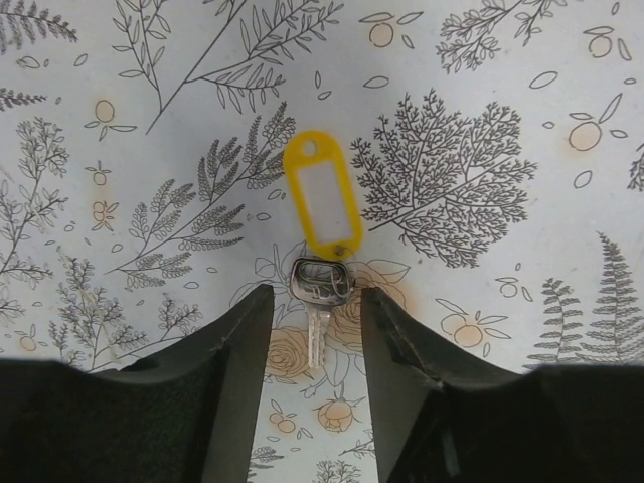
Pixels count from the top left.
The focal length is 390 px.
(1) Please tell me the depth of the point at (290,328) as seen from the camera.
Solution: 16.8 cm
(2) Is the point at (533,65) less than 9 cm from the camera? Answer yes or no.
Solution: No
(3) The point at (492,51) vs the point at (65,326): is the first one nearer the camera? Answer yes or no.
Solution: Yes
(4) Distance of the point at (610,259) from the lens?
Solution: 13.4 cm
